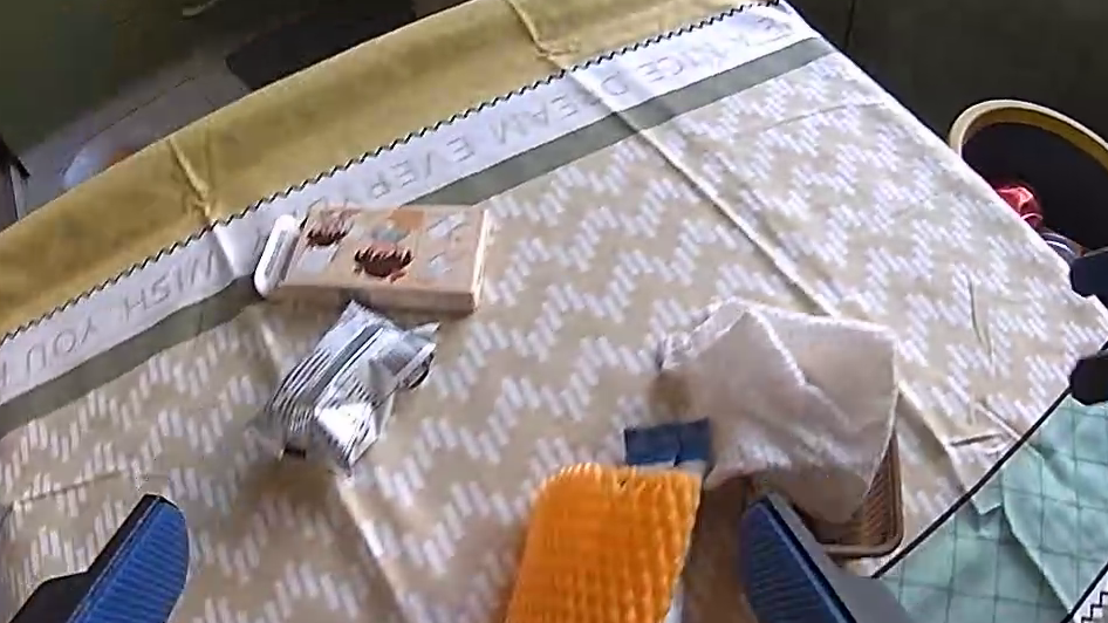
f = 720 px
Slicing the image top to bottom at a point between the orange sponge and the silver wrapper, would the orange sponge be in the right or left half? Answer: right
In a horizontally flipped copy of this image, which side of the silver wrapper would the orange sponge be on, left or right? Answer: left
